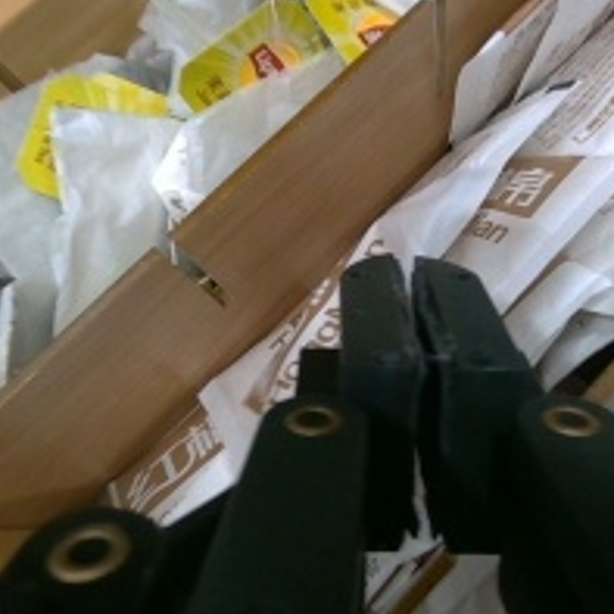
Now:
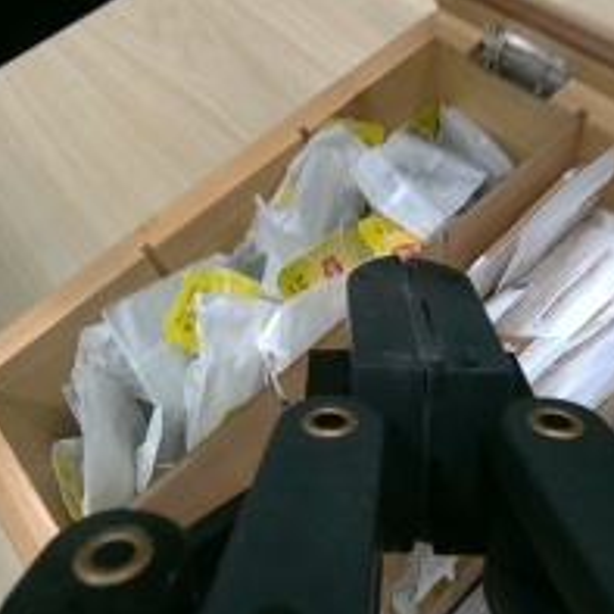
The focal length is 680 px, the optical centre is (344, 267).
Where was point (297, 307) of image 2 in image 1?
[212, 125]
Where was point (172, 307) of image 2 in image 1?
[28, 135]
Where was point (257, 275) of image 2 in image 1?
[161, 85]
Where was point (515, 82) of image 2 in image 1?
out of view
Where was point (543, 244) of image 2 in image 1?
[593, 13]
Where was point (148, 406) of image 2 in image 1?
[8, 284]
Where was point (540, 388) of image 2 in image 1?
[593, 234]
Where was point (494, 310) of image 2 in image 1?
[514, 121]
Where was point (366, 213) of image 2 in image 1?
out of view
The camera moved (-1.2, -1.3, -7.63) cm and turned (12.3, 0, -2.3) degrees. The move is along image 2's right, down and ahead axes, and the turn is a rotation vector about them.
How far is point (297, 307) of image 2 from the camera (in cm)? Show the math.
Same point in image 1: (212, 125)
Lens distortion: small
With the camera's turn undone = (212, 125) rotated by (-12.3, 0, 2.3) degrees = (218, 268)
Shift in x = 218 - 297 = -79 px
Pixels from centre = 218 - 344 = -126 px
Depth = (focal length * move right - pixels from centre * move ahead) / shift = (680 * (-1.2) - (-126) * (-7.63)) / (-79) = (-816 - 961.38) / (-79) = -1777.38 / (-79) = 22.5 cm
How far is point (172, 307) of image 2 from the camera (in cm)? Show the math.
Same point in image 1: (28, 135)
Lens distortion: small
With the camera's turn undone = (28, 135) rotated by (-12.3, 0, 2.3) degrees = (37, 270)
Shift in x = 37 - 172 = -135 px
Pixels from centre = 37 - 344 = -307 px
Depth = (focal length * move right - pixels from centre * move ahead) / shift = (680 * (-1.2) - (-307) * (-7.63)) / (-135) = (-816 - 2342.41) / (-135) = -3158.41 / (-135) = 23.4 cm
